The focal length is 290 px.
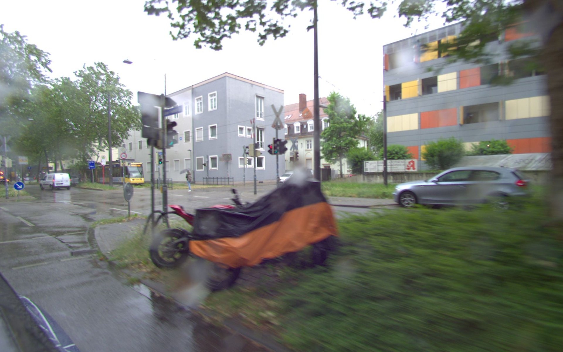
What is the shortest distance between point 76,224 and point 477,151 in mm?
25480

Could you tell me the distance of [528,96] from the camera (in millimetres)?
20267

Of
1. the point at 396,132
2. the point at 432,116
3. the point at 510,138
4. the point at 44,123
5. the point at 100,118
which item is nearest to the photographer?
the point at 510,138

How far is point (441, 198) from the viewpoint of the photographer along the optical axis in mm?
9896

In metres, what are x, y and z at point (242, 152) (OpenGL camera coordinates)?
(-4.36, 2.74, -37.10)

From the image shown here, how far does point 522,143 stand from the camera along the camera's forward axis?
809 inches

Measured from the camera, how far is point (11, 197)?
66.9ft

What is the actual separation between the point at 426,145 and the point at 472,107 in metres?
4.47

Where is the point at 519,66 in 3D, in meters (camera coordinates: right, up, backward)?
(2.96, 1.29, -3.57)

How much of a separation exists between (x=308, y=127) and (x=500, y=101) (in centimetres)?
4339

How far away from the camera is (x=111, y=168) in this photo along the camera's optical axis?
32265 mm

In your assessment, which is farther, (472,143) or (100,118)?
(100,118)

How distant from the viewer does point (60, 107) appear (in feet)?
117

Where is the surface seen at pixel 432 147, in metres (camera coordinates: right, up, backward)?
(11.38, 1.95, -21.39)

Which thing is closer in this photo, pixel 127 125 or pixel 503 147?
pixel 503 147

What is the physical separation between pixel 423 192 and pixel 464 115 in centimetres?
1823

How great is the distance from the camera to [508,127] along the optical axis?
2107cm

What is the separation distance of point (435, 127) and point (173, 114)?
34.8 meters

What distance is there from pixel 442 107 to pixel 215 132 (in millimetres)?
24552

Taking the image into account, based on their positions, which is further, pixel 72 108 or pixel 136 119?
pixel 136 119

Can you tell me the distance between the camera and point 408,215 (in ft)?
34.7

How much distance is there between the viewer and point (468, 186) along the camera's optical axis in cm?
936

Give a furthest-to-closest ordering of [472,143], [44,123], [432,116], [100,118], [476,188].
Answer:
[44,123]
[100,118]
[432,116]
[472,143]
[476,188]
